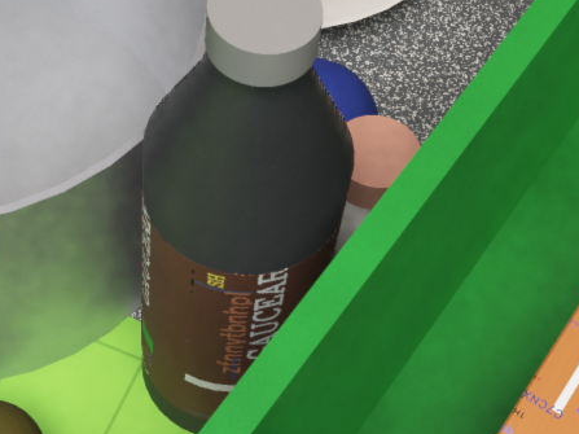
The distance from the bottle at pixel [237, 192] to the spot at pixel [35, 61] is 23.7 centimeters.
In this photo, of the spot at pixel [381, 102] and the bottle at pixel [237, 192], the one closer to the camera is the bottle at pixel [237, 192].
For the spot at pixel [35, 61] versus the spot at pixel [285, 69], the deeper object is the spot at pixel [35, 61].
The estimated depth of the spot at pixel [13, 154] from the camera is 55.1 centimeters.
